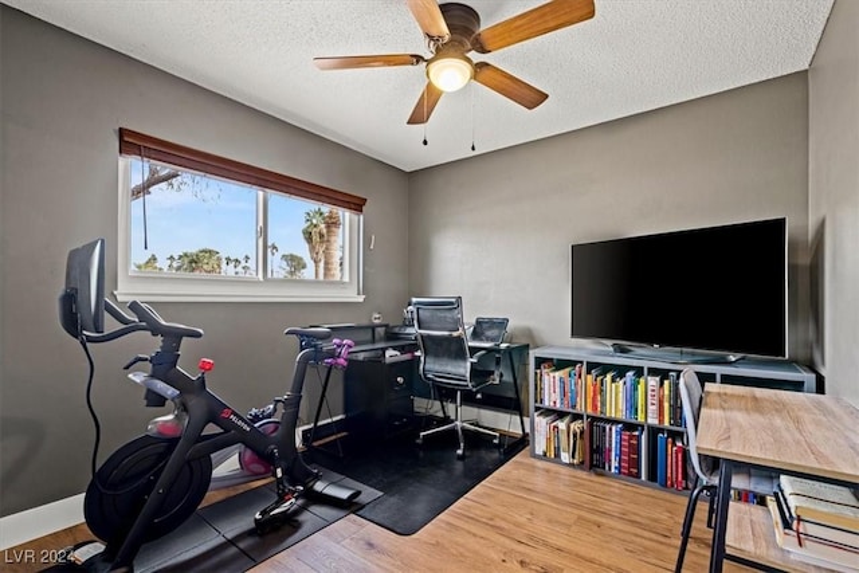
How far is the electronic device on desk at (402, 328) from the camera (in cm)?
370.4
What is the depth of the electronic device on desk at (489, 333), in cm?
339.6
